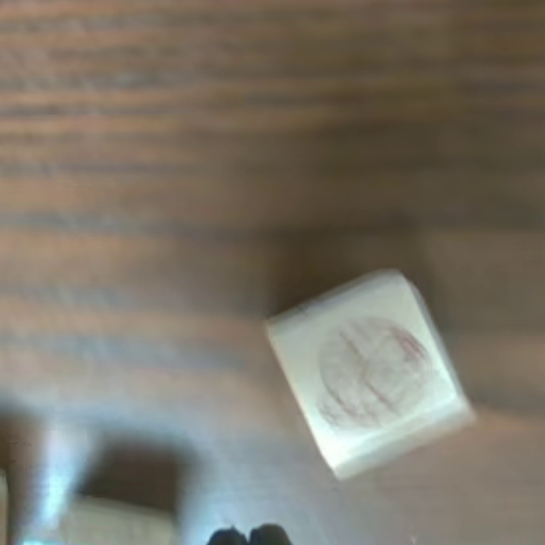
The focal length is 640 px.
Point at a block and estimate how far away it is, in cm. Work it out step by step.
Pixel: (360, 352)
Edge pixels: (298, 404), (440, 339)
Apparent size = √((440 - 298)² + (404 - 339)²) = 156 px
Real size ≈ 3.1 cm
Distance = focal length × real size / apparent size = 640 × 3.1 / 156 = 12.7 cm
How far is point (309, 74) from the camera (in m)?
0.152
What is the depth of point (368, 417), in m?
0.128
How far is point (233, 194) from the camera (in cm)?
15.5
